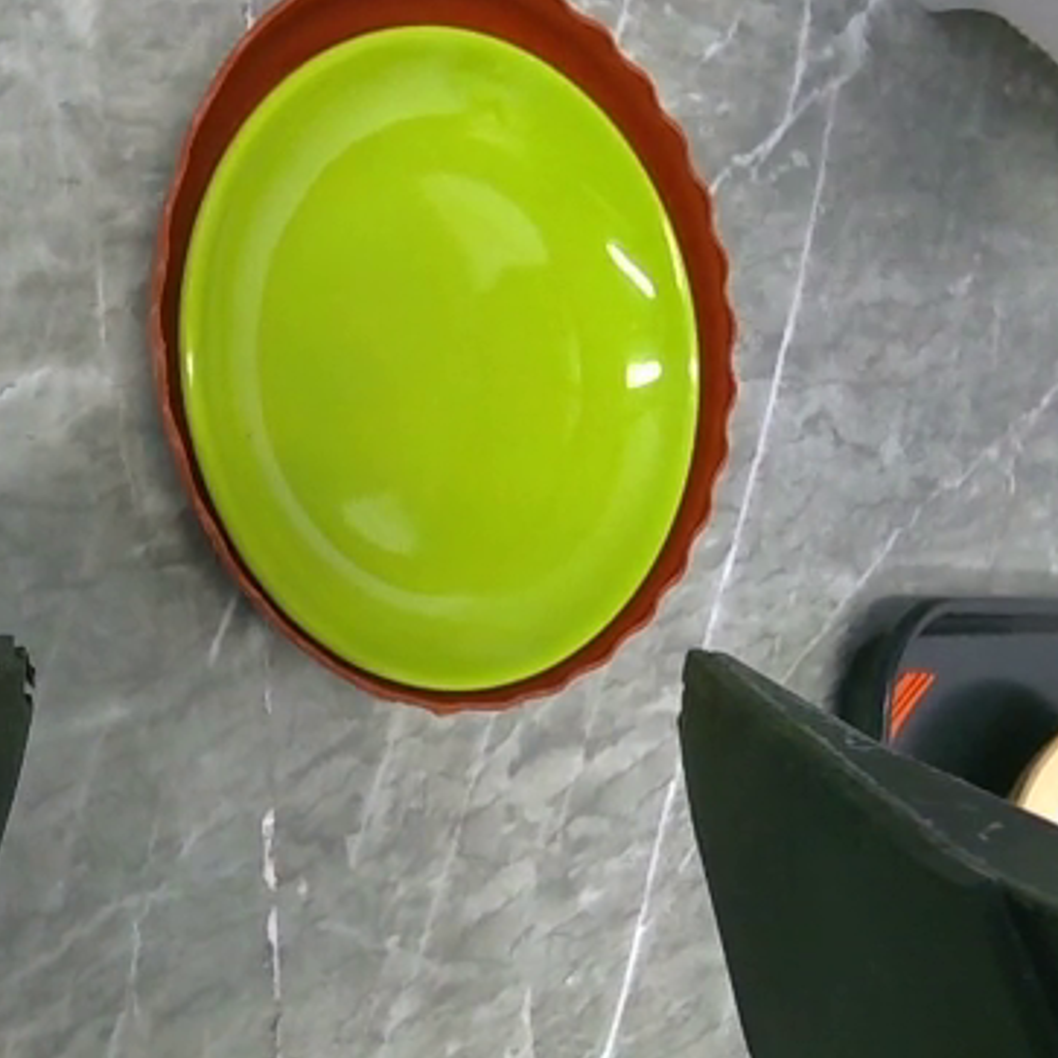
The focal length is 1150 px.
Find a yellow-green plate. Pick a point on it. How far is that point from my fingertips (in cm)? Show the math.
Where the fingertips would meet: at (352, 671), depth ≈ 14.9 cm
Yellow-green plate: at (444, 365), depth ≈ 27.6 cm
Forward = object depth - fingertip depth = 27.6 - 14.9 = 12.7 cm
Right of the fingertips ≈ 1.7 cm
Down from the fingertips ≈ -5.8 cm
Distance = sqrt(forward^2 + right^2 + down^2) = sqrt(12.7^2 + 1.7^2 + (-5.8)^2) = 14.1 cm
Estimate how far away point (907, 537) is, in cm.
40.8
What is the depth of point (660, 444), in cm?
30.4
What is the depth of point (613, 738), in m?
0.323
